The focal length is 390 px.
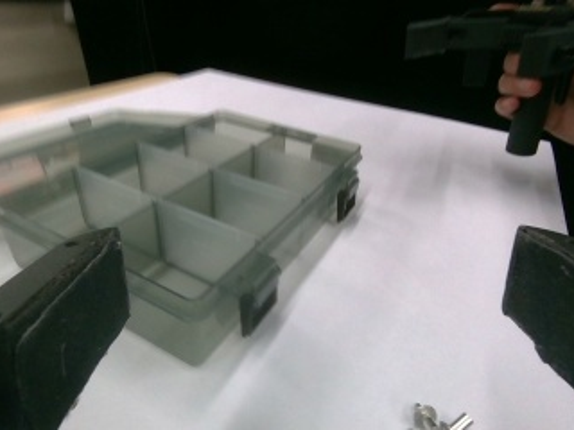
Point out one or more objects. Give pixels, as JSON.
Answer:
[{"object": "screws", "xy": [438, 418]}]

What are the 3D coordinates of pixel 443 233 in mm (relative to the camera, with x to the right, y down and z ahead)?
(111, 13, 277)

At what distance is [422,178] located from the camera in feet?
1.156

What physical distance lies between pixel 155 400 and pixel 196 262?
0.073m

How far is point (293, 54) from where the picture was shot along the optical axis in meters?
0.842

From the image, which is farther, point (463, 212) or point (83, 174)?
point (463, 212)

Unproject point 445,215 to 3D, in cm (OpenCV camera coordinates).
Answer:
(12.0, 0.1, 29.9)

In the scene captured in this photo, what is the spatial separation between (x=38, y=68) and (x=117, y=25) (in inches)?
24.19

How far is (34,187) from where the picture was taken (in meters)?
0.205

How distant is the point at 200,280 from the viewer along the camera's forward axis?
0.210m

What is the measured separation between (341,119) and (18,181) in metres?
0.340

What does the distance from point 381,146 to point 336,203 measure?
16.5 centimetres

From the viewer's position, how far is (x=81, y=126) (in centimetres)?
37.0

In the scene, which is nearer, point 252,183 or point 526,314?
point 526,314

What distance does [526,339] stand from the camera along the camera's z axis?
0.200 m

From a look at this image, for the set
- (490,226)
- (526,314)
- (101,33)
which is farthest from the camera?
(101,33)

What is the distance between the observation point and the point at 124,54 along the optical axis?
3.903ft

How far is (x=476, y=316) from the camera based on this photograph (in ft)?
0.690
